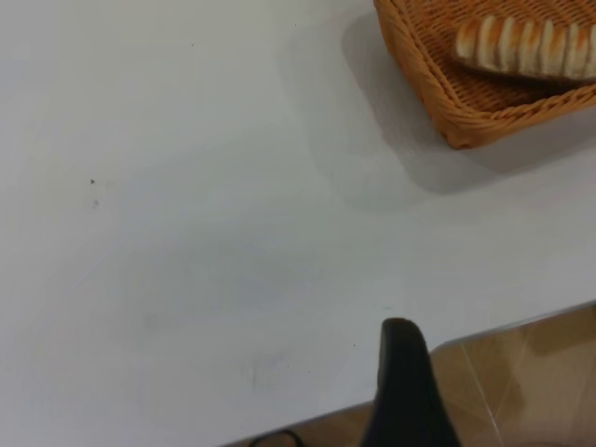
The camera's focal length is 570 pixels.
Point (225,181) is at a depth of 47.7 cm.
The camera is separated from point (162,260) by 44.9 cm.
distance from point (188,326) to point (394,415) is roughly 35.6 cm
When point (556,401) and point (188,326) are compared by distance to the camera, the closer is point (188,326).
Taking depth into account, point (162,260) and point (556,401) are 121.3 cm apart.
